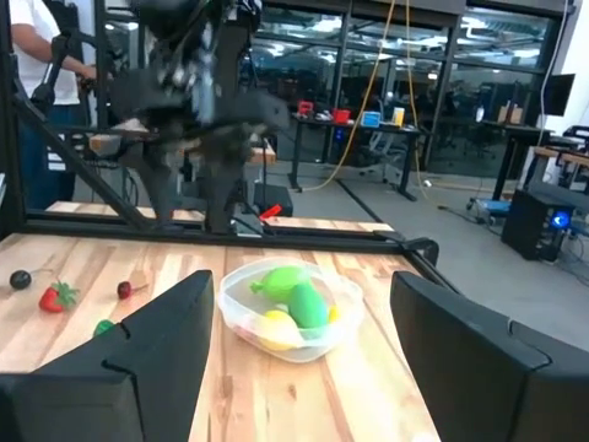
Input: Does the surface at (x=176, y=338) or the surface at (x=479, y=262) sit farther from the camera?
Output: the surface at (x=479, y=262)
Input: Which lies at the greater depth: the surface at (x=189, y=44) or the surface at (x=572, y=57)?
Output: the surface at (x=572, y=57)
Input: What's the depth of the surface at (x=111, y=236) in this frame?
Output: around 2.3 ft
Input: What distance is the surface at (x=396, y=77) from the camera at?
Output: around 14.7 ft
